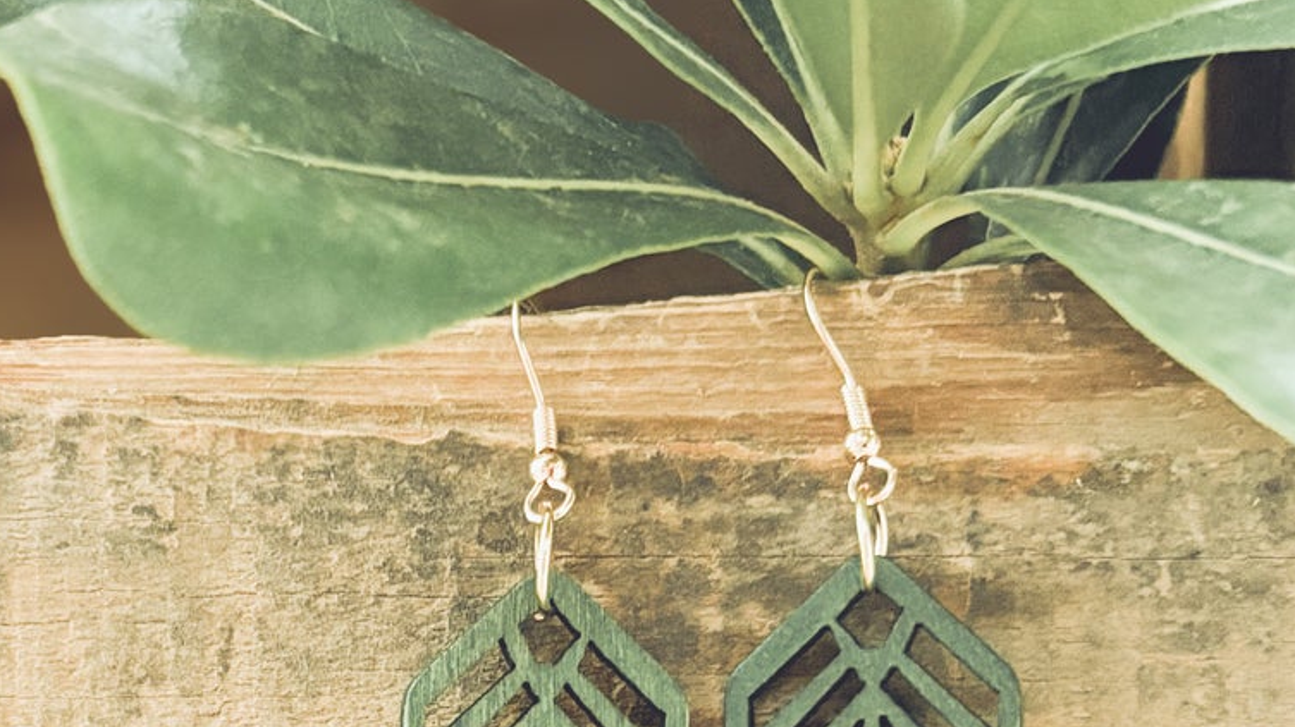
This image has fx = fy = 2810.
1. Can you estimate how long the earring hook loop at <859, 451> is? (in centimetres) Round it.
2cm
